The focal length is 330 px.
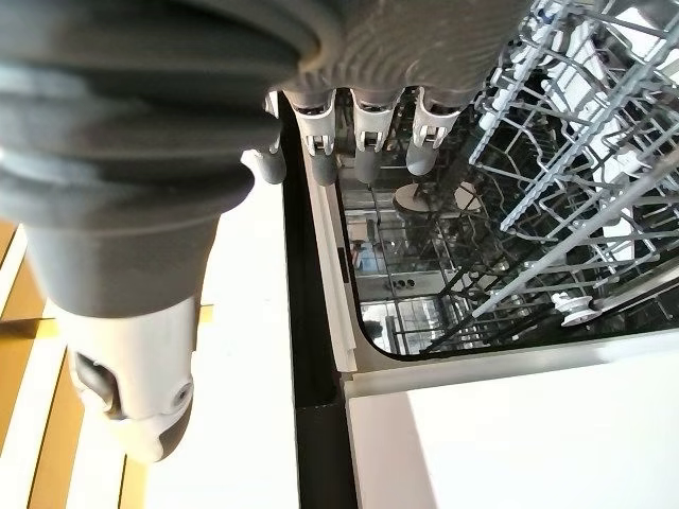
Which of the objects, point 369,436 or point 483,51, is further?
point 369,436

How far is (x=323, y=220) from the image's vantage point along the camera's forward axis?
248mm

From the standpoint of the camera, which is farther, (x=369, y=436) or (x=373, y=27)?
(x=369, y=436)

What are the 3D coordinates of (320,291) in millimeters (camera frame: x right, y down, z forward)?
(-2, 14, 223)

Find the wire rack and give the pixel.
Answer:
[562,190]

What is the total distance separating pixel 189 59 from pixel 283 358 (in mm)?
129

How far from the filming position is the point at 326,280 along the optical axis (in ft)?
0.717

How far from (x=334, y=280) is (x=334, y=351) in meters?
0.048

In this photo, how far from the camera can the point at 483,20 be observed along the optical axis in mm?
67

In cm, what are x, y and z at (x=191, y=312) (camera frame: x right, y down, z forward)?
(-2.7, 0.8, 6.8)

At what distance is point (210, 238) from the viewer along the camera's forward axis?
0.062 meters

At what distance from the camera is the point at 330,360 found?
0.664 ft

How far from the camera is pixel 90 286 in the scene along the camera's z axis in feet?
0.177

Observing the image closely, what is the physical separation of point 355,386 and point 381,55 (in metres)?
0.169

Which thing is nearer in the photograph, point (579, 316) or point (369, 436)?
point (369, 436)

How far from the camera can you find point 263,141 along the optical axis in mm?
63

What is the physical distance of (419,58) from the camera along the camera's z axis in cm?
7.4
